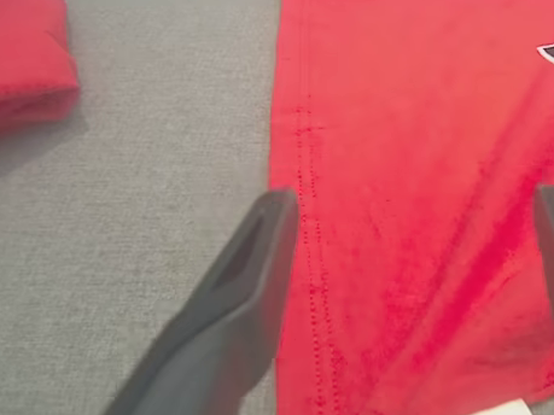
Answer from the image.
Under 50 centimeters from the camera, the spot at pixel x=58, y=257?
yes
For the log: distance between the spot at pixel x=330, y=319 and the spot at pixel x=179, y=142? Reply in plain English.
A string stretched from the spot at pixel x=330, y=319 to the spot at pixel x=179, y=142 would measure 11.5 centimeters.
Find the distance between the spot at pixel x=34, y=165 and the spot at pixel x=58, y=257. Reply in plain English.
distance from the spot at pixel x=34, y=165 to the spot at pixel x=58, y=257 is roughly 5.7 centimeters
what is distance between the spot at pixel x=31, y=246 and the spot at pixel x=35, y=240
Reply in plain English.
The distance of the spot at pixel x=31, y=246 from the spot at pixel x=35, y=240 is about 0.3 centimeters.
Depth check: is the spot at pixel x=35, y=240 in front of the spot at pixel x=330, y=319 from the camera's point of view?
no
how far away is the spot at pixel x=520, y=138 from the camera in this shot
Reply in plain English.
The depth of the spot at pixel x=520, y=138 is 24.1 centimeters.
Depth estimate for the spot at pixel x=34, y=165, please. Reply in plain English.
Seen from the camera, the spot at pixel x=34, y=165 lies at a depth of 28.0 centimeters.
